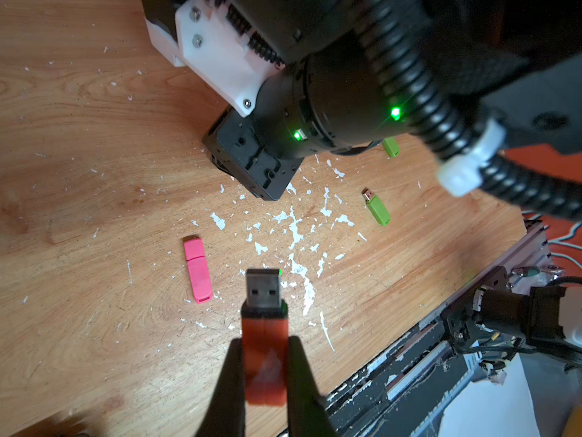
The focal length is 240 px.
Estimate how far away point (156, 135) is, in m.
0.25
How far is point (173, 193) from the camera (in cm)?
24.7
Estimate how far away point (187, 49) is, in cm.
15.3
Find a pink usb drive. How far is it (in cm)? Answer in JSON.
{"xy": [199, 275], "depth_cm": 24.3}
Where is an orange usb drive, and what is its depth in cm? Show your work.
Pixel: (265, 308)
Edges: (262, 269), (267, 404)
Apparent size = √((267 - 262)² + (404 - 269)²) = 135 px
Actual size ≈ 4.3 cm
Depth = focal length · actual size / apparent size = 240 · 4.3 / 135 = 7.6 cm
